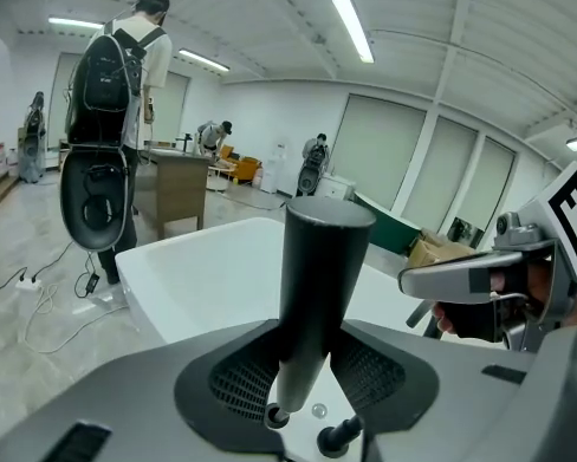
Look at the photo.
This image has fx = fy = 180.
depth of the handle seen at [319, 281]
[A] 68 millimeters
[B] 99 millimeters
[A]
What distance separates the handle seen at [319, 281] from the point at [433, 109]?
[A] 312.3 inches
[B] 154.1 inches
[B]
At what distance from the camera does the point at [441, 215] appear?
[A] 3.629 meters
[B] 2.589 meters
[B]
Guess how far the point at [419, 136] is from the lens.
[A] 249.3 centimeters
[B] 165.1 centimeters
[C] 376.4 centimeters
[A]
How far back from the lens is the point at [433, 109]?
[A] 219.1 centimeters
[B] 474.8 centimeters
[A]
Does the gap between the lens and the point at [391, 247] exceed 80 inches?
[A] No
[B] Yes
[B]
